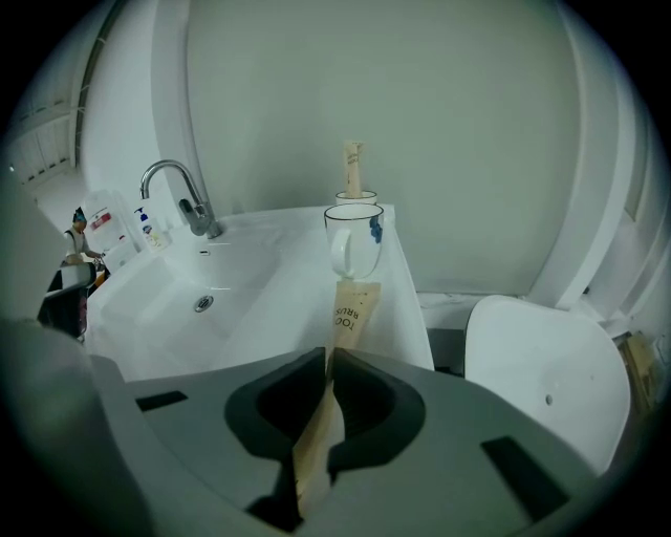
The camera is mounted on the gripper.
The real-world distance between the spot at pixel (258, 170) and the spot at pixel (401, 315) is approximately 0.606 m.
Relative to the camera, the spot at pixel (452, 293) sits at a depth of 0.593 m.
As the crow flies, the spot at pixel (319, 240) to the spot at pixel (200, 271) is 0.411 m.
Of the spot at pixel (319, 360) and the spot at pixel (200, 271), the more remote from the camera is the spot at pixel (200, 271).
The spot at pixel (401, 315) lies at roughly 0.167 m from the camera.
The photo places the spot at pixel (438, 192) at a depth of 0.400 m.
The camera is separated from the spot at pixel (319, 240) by 0.355 m.
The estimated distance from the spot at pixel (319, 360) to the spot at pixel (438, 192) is 0.539 m.
